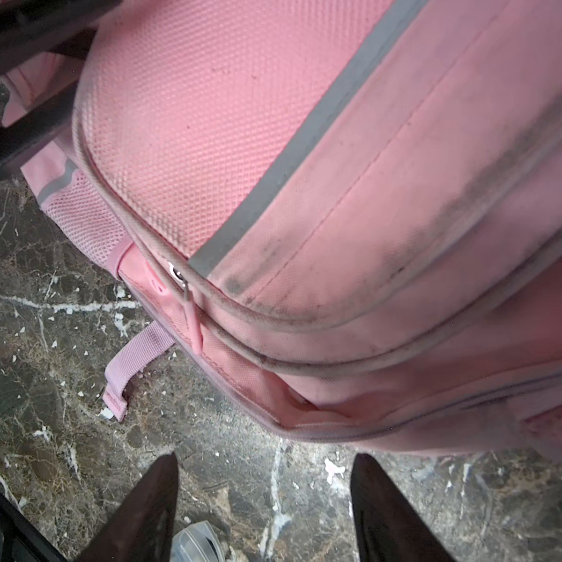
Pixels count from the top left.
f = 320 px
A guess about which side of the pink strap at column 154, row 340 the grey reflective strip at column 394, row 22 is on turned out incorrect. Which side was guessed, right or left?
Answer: Left.
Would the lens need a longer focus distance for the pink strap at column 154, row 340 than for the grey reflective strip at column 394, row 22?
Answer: Yes.
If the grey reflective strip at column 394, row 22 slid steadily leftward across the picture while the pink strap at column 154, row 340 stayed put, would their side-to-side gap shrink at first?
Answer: Yes.
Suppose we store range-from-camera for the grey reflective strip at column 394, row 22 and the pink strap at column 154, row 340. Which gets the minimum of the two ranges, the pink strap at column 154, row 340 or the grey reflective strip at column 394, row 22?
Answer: The grey reflective strip.
